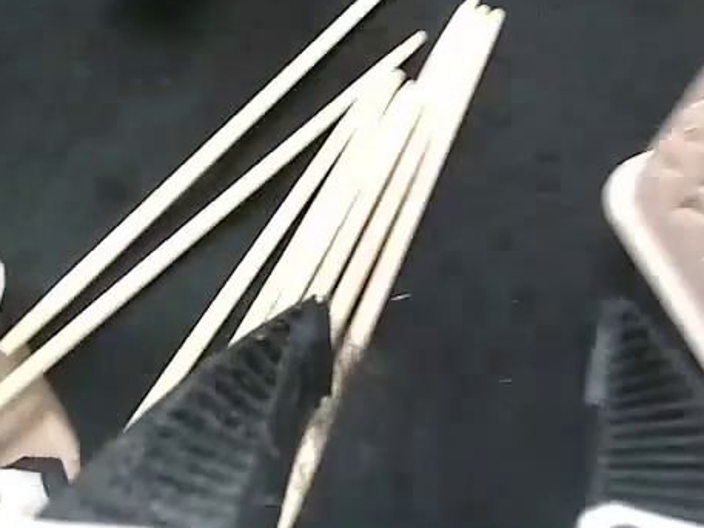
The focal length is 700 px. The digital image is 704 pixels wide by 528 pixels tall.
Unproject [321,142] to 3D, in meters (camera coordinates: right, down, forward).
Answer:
(-0.010, -0.041, 0.234)

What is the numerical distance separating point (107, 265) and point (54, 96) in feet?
0.22

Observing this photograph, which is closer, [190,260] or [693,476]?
[693,476]

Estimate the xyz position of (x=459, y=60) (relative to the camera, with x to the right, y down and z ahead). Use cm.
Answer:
(3.8, -7.1, 23.9)

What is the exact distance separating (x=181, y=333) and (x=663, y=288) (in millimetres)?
150

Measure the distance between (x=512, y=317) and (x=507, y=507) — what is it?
0.175 ft

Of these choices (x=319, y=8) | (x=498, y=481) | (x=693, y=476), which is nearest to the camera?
(x=693, y=476)

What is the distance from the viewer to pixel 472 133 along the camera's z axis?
0.765ft

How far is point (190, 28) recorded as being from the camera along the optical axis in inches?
9.75

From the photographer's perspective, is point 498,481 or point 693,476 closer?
point 693,476

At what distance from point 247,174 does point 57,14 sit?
97 mm

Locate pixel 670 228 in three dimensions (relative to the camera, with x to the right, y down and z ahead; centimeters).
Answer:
(9.7, -1.1, 21.0)

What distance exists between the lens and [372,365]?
21.0cm

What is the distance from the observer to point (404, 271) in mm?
219

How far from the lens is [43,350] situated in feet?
0.70

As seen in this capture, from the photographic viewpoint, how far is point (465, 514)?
0.638ft

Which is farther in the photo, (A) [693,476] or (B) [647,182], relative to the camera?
(B) [647,182]

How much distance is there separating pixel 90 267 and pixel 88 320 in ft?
0.06

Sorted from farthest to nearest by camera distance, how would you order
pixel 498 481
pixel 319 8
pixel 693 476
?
pixel 319 8, pixel 498 481, pixel 693 476

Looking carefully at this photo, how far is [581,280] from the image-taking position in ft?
0.71

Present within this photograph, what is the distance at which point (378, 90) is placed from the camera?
9.30 inches

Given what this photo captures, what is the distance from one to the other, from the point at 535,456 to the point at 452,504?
0.03 meters

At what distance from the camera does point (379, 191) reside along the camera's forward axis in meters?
0.23
